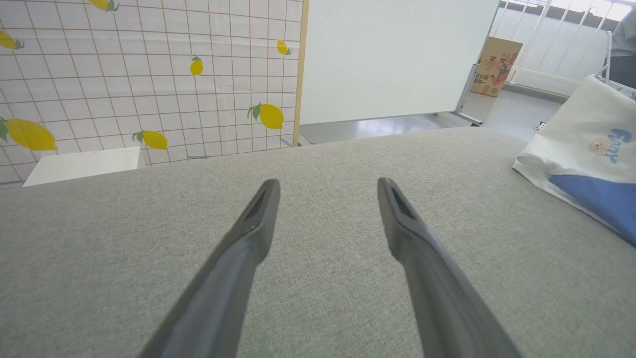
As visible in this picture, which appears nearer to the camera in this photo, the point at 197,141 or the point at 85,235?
the point at 85,235

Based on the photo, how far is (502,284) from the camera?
7.15 inches

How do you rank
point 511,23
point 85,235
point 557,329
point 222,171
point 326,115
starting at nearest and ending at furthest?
point 557,329, point 85,235, point 222,171, point 326,115, point 511,23

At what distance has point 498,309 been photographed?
0.540 ft

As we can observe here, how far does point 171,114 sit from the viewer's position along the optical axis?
66.8 centimetres

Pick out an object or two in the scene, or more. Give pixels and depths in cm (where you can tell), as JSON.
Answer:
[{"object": "white box", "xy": [80, 165], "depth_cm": 58.9}, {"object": "garment", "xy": [590, 163]}, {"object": "lemon-print tiled wall", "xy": [146, 71], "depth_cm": 58.7}, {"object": "white panel", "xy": [396, 50], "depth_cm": 105.9}, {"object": "person", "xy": [628, 44]}]

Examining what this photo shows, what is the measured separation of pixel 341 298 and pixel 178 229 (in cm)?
13.2

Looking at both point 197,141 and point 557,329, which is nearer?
point 557,329

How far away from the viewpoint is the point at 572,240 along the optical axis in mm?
230

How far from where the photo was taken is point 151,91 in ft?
2.023

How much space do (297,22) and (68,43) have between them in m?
0.530

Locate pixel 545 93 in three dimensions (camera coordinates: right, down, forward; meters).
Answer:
(2.441, -0.914, 2.554)

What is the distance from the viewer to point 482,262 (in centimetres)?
19.6

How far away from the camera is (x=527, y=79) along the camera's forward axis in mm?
2586

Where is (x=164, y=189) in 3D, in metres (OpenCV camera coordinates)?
(-0.144, 0.009, 0.233)

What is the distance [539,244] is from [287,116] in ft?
2.390

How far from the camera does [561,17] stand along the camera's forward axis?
7.248 ft

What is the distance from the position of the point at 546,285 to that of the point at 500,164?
231mm
